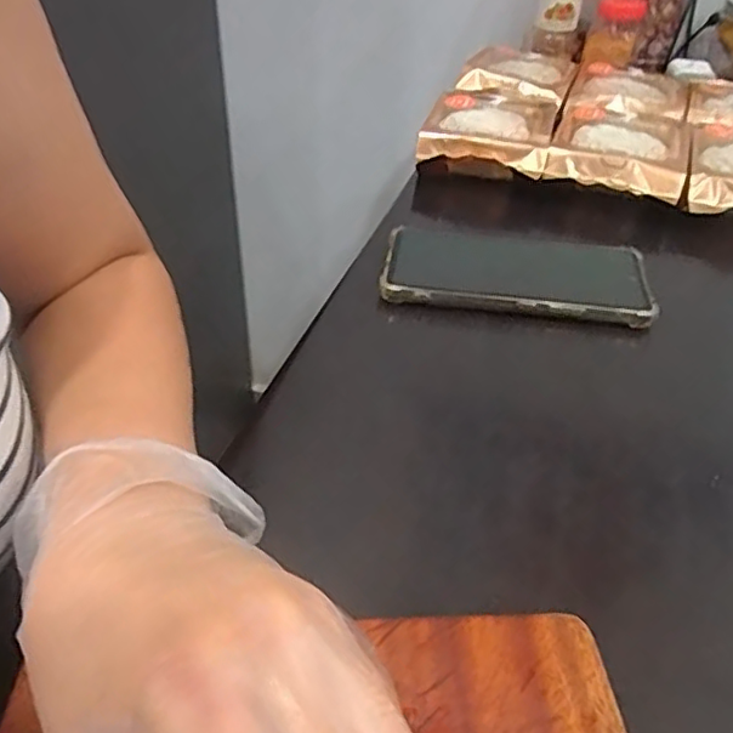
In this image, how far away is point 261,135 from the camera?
1035 millimetres

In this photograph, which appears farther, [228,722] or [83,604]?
[83,604]

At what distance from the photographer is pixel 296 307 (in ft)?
3.686

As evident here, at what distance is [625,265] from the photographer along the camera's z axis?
1.482 ft

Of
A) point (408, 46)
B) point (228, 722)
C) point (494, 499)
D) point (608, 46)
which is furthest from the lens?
point (408, 46)

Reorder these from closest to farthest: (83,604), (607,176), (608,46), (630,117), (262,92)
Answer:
(83,604) → (607,176) → (630,117) → (608,46) → (262,92)

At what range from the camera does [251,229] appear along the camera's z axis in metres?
1.099

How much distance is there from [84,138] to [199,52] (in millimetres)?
656

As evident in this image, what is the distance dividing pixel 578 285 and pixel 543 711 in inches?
12.23

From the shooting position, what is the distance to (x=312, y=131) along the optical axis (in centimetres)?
101.8

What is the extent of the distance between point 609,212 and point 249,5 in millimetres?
667

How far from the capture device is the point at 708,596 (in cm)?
27.1

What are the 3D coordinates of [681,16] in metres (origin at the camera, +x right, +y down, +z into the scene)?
(0.328, -0.364, 0.737)

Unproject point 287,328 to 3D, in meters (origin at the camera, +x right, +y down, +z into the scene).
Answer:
(-0.129, -0.062, 1.135)

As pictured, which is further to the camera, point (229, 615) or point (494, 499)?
point (494, 499)

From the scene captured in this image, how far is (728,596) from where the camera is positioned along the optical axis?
271 mm

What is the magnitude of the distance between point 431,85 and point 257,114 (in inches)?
10.32

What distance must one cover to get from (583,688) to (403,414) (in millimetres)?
192

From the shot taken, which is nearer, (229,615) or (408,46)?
(229,615)

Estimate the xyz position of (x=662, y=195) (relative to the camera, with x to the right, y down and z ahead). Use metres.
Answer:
(0.213, -0.123, 0.509)

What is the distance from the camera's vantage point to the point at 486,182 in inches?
22.07

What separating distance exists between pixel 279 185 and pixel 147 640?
967 millimetres

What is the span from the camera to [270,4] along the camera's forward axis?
3.111 ft
